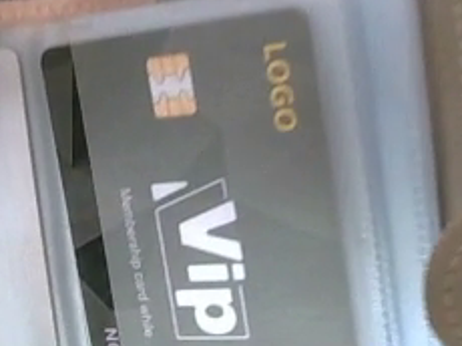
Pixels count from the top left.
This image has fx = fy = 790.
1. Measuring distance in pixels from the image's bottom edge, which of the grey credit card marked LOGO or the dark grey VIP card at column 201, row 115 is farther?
the dark grey VIP card
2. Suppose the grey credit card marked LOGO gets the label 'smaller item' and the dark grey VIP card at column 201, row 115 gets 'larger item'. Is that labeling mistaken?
no
